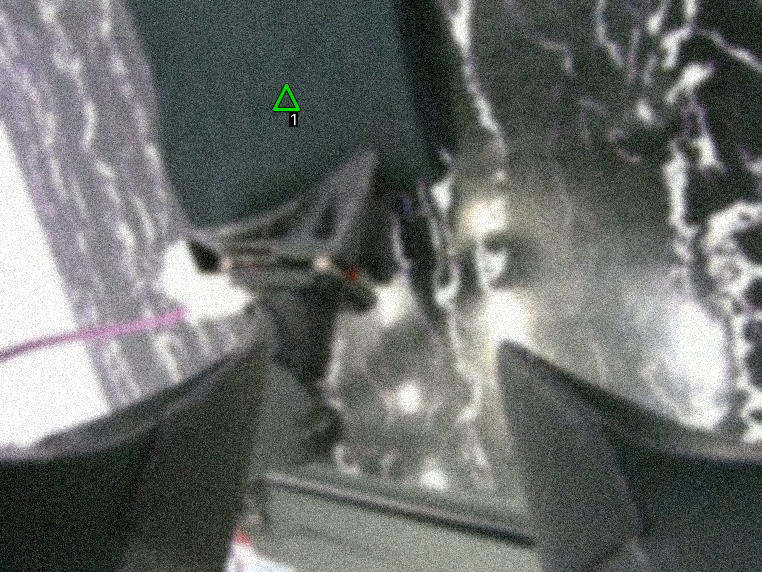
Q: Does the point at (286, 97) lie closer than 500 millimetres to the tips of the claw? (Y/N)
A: Y
